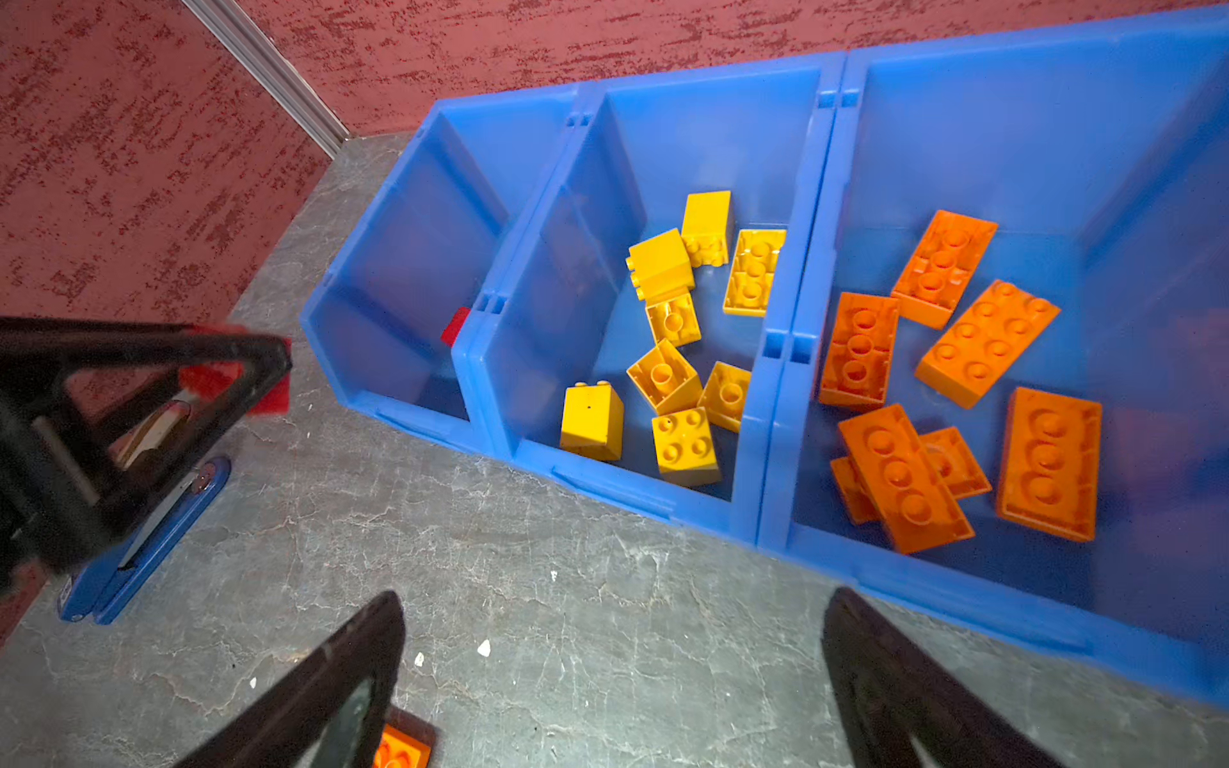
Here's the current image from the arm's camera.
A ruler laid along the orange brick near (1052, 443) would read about 6.5 centimetres.
